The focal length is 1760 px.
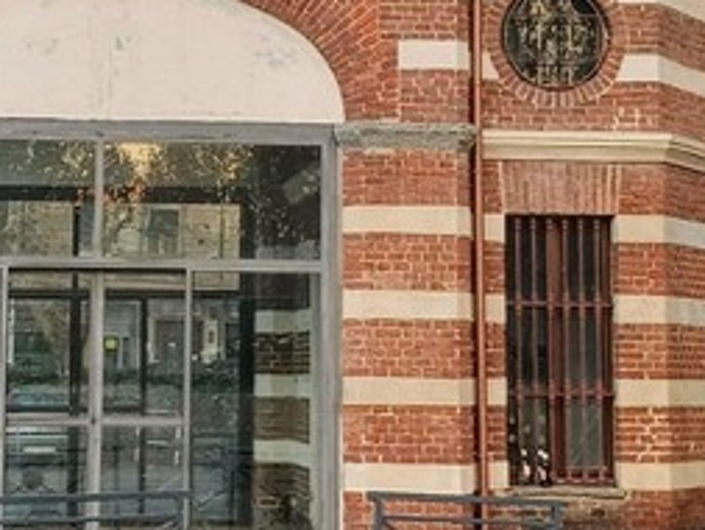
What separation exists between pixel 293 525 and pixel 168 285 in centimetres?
196

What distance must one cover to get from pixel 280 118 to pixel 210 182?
68 cm

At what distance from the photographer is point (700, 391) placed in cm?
1363

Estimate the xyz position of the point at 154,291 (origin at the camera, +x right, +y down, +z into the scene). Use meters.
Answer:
(-1.42, 0.19, 12.73)

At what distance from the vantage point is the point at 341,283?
1256cm

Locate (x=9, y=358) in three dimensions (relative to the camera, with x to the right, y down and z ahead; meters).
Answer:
(-2.44, 0.66, 12.67)

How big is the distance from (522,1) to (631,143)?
137cm

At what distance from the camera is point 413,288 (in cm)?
1247

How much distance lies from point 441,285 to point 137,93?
8.41ft

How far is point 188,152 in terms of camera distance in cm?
1268

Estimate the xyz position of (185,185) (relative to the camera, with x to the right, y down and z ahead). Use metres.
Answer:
(-1.20, -0.58, 12.70)

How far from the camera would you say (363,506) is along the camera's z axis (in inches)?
486

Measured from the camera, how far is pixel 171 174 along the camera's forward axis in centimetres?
1269

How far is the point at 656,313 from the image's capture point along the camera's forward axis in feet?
43.2

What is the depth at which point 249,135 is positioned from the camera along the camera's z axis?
1268 cm

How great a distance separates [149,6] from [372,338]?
2871mm

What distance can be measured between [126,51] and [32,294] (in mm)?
1857

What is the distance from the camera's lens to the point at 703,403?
44.9 ft
